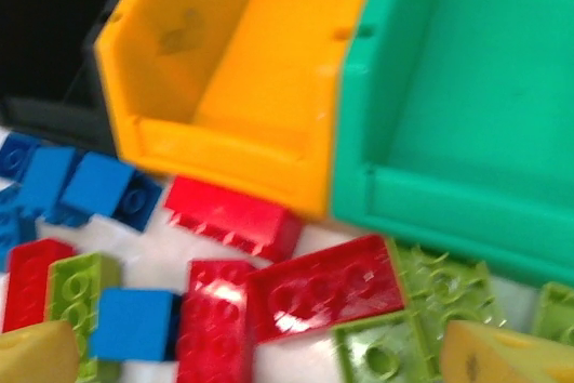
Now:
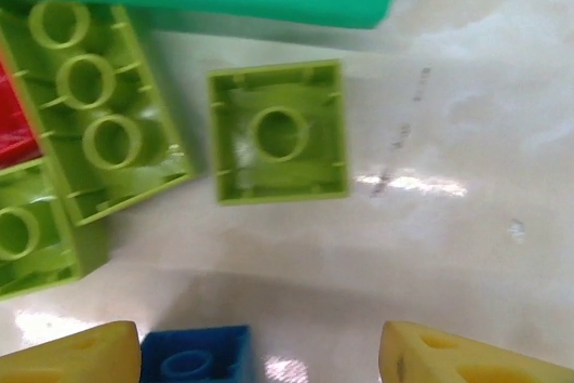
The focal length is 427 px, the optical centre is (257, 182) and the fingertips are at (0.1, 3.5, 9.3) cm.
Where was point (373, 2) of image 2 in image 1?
out of view
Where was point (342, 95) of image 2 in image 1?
out of view
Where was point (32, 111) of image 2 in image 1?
[407, 292]
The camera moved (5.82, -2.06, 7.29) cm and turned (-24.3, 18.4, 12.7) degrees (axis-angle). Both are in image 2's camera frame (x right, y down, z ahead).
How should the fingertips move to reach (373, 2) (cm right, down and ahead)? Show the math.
In image 1: out of view, so can't triangulate
Depth ≈ 8.7 cm
Right of the camera = (x - centre x) * depth / focal length = (373 - 257) * 8.7 / 427 = 2.4 cm
Down from the camera = (y - centre y) * depth / focal length = (2 - 182) * 8.7 / 427 = -3.7 cm
From the fingertips = (right, down, depth) - fingertips = (2.4, -3.7, 8.7) - (0.1, 3.5, 9.3) = (2.3, -7.2, -0.6) cm
Between the fingers? no
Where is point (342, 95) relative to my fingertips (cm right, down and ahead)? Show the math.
In image 1: out of view, so can't triangulate
Depth ≈ 9.8 cm
Right of the camera = (x - centre x) * depth / focal length = (342 - 257) * 9.8 / 427 = 2.0 cm
Down from the camera = (y - centre y) * depth / focal length = (95 - 182) * 9.8 / 427 = -2.0 cm
From the fingertips = (right, down, depth) - fingertips = (2.0, -2.0, 9.8) - (0.1, 3.5, 9.3) = (1.9, -5.5, 0.5) cm
Between the fingers? no
